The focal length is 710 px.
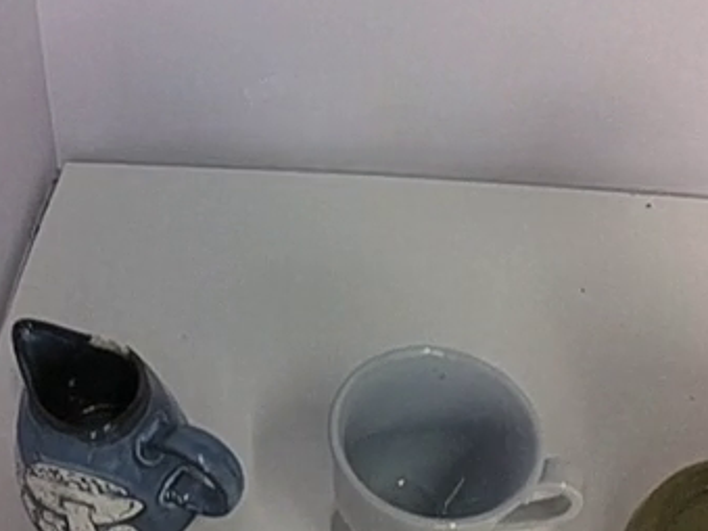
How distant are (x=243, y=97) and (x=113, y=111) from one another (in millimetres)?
103

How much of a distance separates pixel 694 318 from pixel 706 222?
0.435 feet

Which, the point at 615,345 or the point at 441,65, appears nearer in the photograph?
the point at 615,345

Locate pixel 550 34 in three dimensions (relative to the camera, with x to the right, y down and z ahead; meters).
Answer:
(0.149, -0.173, 0.505)

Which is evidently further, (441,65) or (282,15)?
(441,65)

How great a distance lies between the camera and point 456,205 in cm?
54.1

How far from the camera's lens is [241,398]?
39.0 cm

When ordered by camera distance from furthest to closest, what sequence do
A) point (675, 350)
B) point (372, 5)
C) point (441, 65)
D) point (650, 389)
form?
1. point (441, 65)
2. point (372, 5)
3. point (675, 350)
4. point (650, 389)

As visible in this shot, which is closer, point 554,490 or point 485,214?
point 554,490

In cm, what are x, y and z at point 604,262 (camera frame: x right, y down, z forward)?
(18.8, -0.2, 51.2)

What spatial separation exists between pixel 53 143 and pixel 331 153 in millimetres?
225

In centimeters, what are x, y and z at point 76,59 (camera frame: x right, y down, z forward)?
(-20.8, -15.3, 49.0)

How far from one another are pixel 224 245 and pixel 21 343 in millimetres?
206

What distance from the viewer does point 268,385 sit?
0.40m

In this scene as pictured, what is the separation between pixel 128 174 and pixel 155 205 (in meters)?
0.05

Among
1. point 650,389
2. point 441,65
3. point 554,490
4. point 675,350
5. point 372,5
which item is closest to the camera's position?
point 554,490

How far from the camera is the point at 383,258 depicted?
1.606 ft

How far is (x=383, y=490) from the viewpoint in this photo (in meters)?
0.33

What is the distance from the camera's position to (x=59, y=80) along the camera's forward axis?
499 mm

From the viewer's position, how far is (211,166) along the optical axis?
56.6 cm

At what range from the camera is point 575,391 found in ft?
1.37

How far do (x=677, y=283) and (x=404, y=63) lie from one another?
0.27 m

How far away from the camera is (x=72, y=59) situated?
490 millimetres
